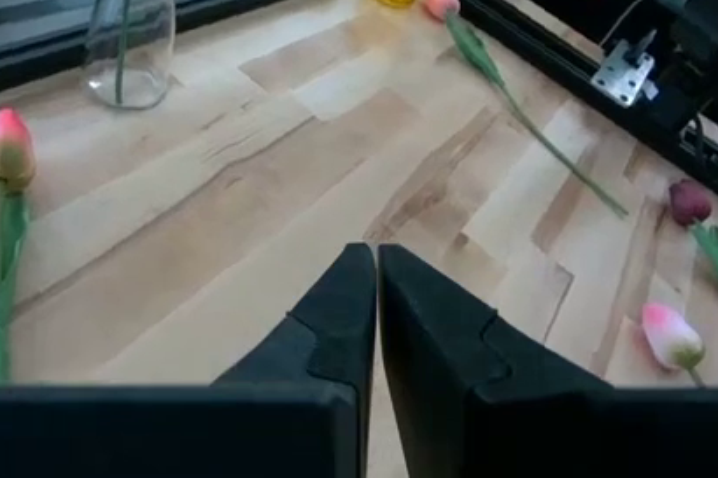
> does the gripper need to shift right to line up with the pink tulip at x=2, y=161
No
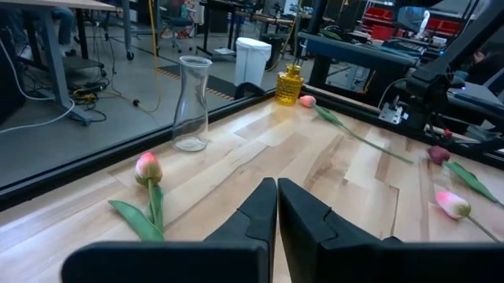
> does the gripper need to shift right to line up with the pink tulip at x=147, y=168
No
